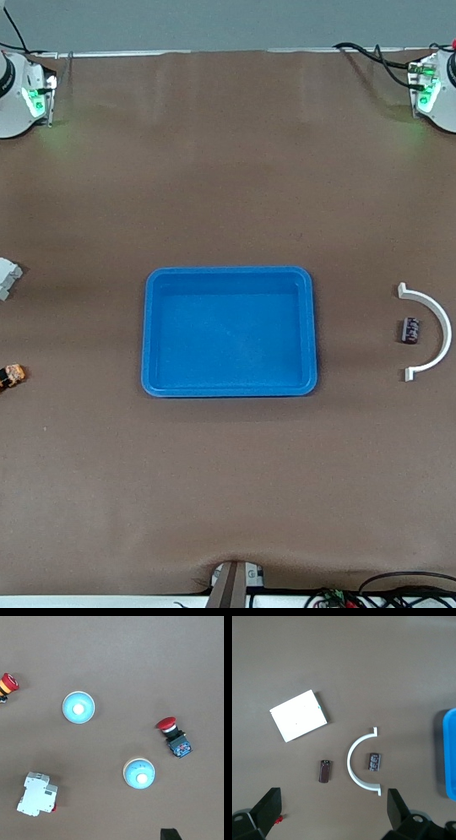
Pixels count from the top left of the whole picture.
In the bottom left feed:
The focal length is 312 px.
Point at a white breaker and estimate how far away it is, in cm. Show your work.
Pixel: (38, 796)
Edge pixels: (33, 816), (45, 775)
Apparent span = √((45 - 33)² + (816 - 775)²) = 43 px
Real span ≈ 8.3 cm
Depth = focal length × real span / apparent span = 312 × 8.3 / 43 = 60.2 cm
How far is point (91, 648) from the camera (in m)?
0.604
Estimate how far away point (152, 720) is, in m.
0.627
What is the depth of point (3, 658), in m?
0.603
